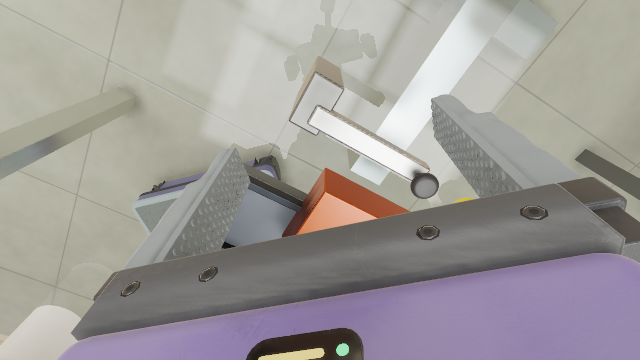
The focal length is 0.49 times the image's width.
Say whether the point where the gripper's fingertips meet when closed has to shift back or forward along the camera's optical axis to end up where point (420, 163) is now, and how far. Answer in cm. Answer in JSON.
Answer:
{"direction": "forward", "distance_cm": 5.3}

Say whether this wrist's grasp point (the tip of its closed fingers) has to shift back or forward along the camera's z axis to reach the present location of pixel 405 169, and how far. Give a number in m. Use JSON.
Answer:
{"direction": "forward", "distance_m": 0.055}

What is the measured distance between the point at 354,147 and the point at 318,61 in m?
0.076

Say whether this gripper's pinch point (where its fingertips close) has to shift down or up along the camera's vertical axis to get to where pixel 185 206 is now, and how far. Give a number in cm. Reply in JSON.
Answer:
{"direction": "down", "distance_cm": 3.2}

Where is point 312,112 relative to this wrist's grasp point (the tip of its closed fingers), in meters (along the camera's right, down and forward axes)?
(-0.013, -0.025, 0.038)

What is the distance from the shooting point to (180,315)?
66mm

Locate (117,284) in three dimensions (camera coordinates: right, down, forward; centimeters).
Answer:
(-5.1, 2.6, 8.1)

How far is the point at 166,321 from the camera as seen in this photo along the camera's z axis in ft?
0.221

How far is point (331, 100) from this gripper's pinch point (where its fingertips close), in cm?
4.9

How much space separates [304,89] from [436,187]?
115 mm

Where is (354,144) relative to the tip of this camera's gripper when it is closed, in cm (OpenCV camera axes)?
(1.7, -0.4, 4.6)

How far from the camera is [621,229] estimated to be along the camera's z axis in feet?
0.225

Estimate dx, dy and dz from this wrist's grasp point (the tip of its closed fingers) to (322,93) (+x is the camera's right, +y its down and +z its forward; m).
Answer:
(-0.006, -0.037, 0.034)

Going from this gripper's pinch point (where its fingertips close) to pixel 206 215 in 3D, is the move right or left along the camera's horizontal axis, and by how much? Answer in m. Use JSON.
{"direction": "left", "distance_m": 0.057}

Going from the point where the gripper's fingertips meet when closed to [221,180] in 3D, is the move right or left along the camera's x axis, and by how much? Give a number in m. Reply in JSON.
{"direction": "left", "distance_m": 0.057}

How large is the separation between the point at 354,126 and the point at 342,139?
0.041 feet

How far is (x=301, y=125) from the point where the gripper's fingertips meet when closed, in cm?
5.2

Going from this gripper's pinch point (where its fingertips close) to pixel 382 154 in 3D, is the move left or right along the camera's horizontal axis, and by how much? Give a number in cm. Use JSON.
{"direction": "right", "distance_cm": 3.8}

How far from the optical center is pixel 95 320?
72mm

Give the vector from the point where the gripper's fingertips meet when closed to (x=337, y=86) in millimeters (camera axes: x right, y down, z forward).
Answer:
(4, -41, 31)
